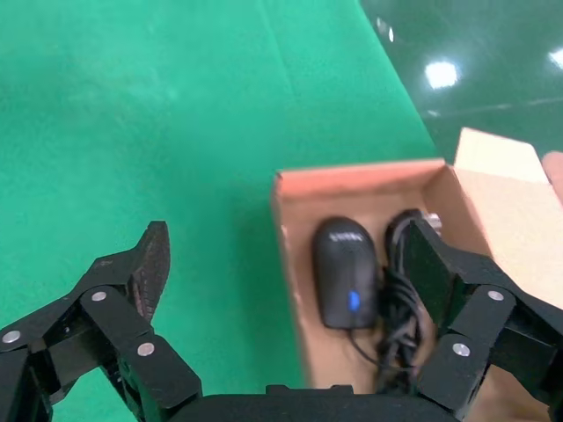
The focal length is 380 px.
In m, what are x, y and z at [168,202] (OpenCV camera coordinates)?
(-0.115, -0.008, 0.385)

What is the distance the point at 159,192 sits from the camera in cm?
39.0

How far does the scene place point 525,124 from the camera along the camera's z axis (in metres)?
0.517

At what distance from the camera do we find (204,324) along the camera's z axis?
1.094 ft

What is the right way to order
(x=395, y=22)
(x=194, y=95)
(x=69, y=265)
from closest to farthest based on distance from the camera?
1. (x=69, y=265)
2. (x=194, y=95)
3. (x=395, y=22)

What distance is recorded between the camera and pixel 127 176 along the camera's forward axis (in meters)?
0.392

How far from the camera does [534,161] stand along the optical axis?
46.3 cm

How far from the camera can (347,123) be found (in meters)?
0.472

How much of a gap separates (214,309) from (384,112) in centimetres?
32.3

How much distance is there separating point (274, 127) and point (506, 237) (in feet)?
0.879

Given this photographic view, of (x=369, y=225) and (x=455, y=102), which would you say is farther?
(x=455, y=102)

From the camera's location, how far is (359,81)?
511mm

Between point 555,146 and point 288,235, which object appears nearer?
point 288,235

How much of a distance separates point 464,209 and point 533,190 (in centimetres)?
13.3

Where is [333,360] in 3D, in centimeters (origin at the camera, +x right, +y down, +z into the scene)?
(4.4, 12.7, 32.7)

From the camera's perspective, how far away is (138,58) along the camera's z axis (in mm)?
472

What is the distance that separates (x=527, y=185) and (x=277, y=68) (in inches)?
12.96

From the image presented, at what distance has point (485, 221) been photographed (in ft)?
1.211

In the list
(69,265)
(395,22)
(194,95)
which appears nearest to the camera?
(69,265)

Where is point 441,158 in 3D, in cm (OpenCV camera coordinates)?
(19.0, -6.2, 46.7)

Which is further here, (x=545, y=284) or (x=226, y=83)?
(x=226, y=83)

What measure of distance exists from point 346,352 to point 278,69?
0.353 meters

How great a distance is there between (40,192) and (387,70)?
0.450 m
